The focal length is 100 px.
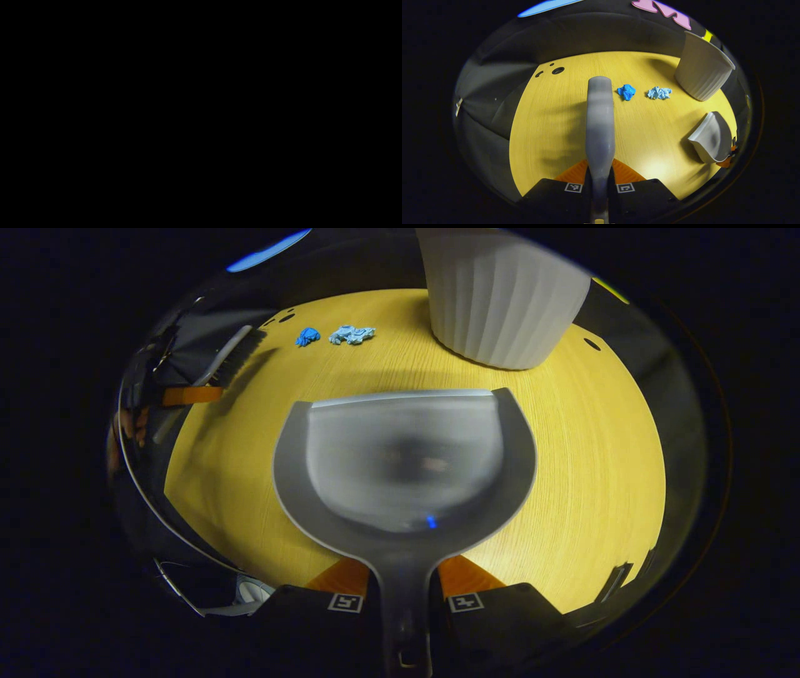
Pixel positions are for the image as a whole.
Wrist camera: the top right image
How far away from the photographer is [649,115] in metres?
0.222

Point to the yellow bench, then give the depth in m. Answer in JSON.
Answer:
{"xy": [545, 124], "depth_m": 0.227}

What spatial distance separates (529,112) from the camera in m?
0.252

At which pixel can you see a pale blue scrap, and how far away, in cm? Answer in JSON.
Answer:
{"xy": [659, 93], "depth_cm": 23.5}

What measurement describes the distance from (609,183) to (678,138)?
0.693 ft

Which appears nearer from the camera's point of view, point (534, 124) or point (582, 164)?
point (582, 164)

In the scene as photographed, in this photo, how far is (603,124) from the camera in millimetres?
110

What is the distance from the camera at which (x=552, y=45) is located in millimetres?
295

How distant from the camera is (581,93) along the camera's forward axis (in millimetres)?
269

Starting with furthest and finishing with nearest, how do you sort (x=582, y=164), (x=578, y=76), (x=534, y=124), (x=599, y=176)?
(x=578, y=76), (x=534, y=124), (x=582, y=164), (x=599, y=176)

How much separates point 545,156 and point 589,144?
0.532 ft

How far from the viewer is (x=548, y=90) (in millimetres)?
289

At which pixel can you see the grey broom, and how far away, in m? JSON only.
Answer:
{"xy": [600, 118], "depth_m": 0.113}

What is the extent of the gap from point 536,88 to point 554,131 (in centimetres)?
21.7

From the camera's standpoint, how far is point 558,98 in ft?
0.874

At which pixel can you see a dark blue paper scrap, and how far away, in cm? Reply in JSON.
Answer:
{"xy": [627, 91], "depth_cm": 23.5}

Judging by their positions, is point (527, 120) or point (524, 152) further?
point (527, 120)

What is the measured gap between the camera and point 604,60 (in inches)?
13.96

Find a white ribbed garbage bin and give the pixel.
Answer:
(702, 73)

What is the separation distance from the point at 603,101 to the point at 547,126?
7.03 inches

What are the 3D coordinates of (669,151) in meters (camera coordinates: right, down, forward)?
(0.159, 0.097, 0.172)

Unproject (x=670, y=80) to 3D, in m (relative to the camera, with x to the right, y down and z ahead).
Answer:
(0.258, -0.138, 0.283)
